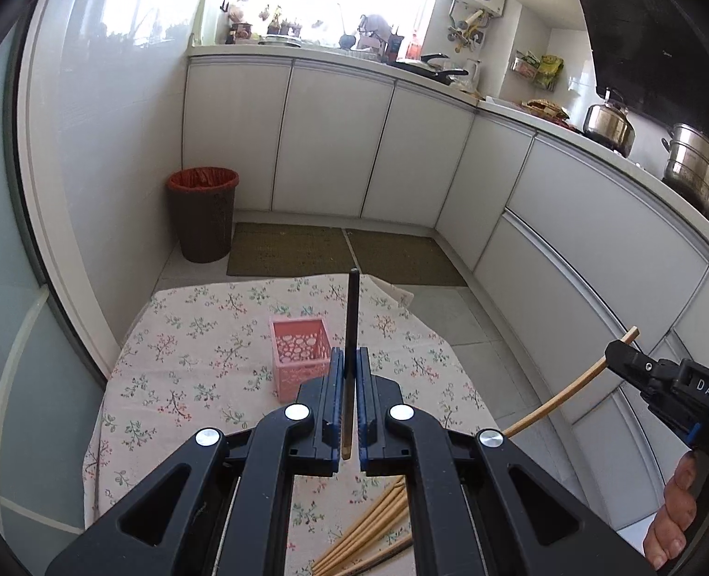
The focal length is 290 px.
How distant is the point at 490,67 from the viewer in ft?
3.822

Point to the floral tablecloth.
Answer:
(189, 350)

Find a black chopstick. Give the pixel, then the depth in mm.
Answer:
(352,317), 119 mm

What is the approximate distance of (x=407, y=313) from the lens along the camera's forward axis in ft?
1.905

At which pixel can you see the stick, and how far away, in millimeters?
[570, 392], 138 millimeters

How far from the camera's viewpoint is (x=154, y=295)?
1.492ft

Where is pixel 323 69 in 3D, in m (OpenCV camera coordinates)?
(-0.113, -0.796, 0.818)

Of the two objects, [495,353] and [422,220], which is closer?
[495,353]

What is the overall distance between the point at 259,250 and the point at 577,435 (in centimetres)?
129.3

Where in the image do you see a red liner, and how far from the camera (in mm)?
[205,180], 927 mm

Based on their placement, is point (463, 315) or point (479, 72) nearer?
point (463, 315)

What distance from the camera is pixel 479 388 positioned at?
0.791 m

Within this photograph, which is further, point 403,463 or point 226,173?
point 226,173

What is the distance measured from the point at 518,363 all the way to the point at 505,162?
2.477 feet

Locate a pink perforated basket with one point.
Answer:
(299, 355)

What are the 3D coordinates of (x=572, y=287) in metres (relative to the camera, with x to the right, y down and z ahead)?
(0.641, -0.001, 0.667)

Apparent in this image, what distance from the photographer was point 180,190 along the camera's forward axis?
743 mm

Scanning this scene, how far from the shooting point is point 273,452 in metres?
0.061

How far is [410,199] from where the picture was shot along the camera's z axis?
4.192ft

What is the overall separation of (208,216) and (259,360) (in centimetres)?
63.9

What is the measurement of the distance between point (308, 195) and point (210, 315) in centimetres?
83.6

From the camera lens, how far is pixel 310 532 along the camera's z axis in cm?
24.2
